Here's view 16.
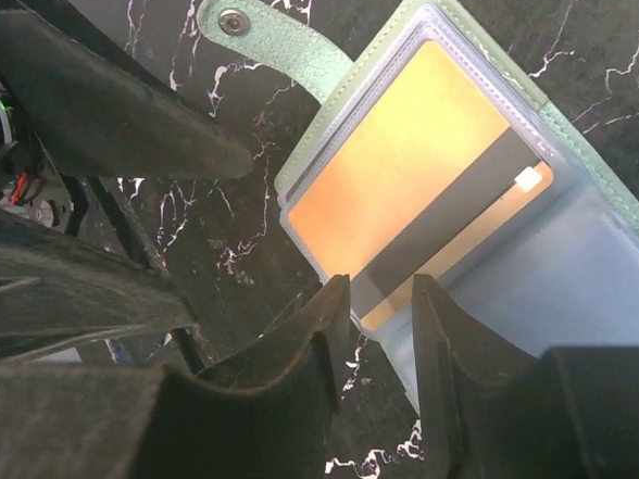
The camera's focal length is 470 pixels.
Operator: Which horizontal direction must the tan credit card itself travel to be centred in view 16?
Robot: left
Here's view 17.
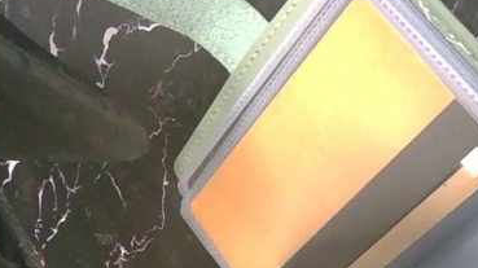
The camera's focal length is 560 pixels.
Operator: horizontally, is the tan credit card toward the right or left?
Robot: right
